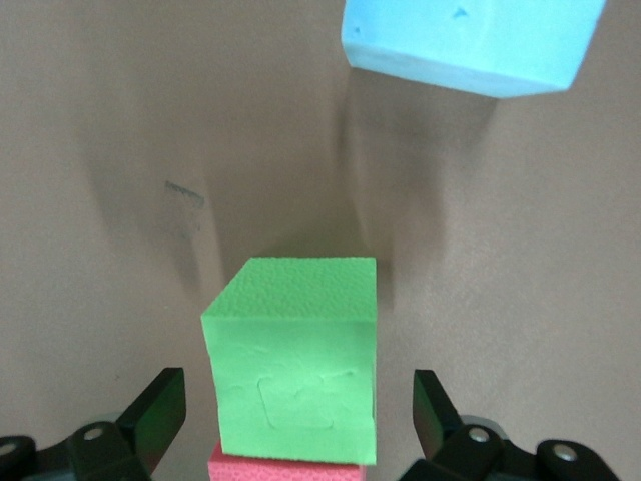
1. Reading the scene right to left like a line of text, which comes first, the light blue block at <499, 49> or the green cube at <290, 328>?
the light blue block
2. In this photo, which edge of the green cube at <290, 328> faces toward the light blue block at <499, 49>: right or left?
right
